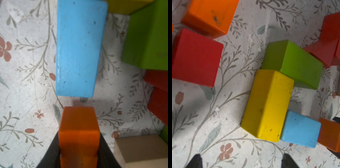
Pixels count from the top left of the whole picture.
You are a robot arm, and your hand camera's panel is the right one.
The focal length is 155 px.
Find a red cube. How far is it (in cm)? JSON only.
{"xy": [195, 58], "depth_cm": 10.1}
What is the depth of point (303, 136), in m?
0.162
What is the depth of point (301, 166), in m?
0.207
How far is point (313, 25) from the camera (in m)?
0.206
